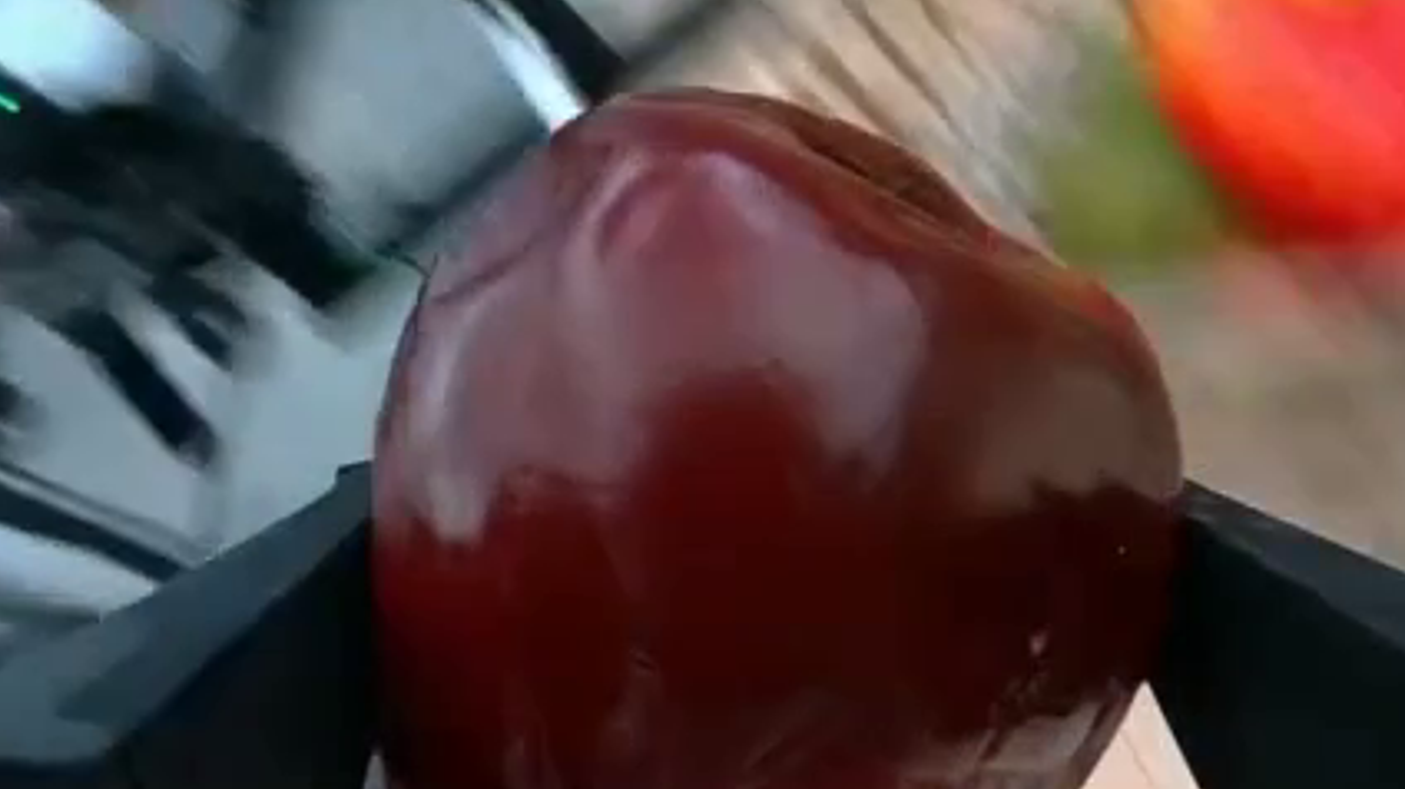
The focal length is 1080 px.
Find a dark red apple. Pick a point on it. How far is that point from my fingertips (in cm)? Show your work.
Where the fingertips would meet: at (778, 509), depth ≈ 10.9 cm
Dark red apple: at (773, 472), depth ≈ 7.4 cm
Ahead = object depth - fingertip depth = 7.4 - 10.9 = -3.5 cm
Right of the fingertips ≈ -0.4 cm
Down from the fingertips ≈ -0.8 cm
Total distance = √(ahead² + right² + down²) = √((-3.5)² + (-0.4)² + (-0.8)²) = 3.6 cm
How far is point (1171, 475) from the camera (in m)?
0.09
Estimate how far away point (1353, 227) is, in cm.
29.5
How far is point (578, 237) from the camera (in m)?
0.08
